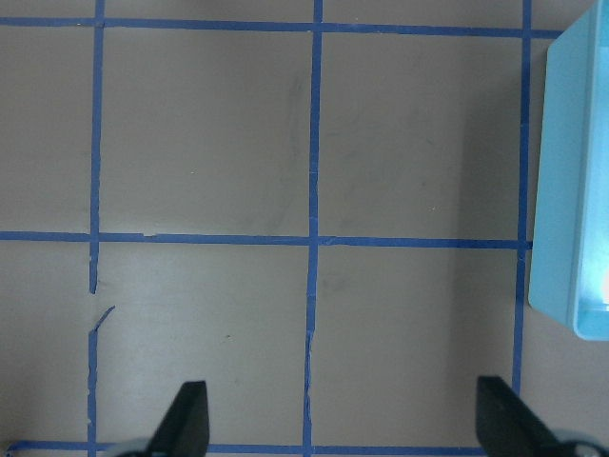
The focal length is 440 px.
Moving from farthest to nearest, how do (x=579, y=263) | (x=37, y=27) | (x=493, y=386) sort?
1. (x=37, y=27)
2. (x=579, y=263)
3. (x=493, y=386)

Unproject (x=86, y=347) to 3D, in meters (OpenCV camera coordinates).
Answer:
(-0.251, 0.135, 0.504)

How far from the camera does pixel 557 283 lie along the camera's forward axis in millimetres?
449

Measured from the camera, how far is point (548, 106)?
491mm

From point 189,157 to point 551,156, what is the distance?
39.7 cm

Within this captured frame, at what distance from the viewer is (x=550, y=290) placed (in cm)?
46.1

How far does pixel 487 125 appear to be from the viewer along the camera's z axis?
0.502m

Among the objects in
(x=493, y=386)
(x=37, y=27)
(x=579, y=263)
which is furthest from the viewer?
(x=37, y=27)

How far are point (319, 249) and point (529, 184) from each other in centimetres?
25.1

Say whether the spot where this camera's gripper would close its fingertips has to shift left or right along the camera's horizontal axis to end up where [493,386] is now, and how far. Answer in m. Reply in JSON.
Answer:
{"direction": "right", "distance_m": 0.046}

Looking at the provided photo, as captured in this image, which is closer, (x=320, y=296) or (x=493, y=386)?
(x=493, y=386)

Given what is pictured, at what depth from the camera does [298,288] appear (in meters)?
0.505

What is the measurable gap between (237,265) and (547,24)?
44.6cm

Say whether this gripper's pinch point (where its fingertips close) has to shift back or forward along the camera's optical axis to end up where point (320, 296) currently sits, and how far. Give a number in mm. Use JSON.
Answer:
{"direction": "forward", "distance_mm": 345}

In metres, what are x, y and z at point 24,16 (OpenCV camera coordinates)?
(-0.316, -0.238, 0.492)

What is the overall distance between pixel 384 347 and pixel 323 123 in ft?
0.871

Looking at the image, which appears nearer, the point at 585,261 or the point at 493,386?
the point at 493,386

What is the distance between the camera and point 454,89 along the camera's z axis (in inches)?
19.70

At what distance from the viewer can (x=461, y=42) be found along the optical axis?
49.9cm

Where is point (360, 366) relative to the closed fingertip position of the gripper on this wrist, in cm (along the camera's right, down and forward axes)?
(5.0, 10.0, 34.8)

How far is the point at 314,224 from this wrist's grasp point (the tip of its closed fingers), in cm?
34.8

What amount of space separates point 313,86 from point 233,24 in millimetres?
113

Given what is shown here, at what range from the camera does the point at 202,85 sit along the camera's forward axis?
497mm

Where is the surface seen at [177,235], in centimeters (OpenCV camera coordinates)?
(-14.6, 0.8, 50.1)

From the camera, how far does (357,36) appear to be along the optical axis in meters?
0.497

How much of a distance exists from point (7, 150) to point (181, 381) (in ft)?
1.071

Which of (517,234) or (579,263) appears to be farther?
(517,234)
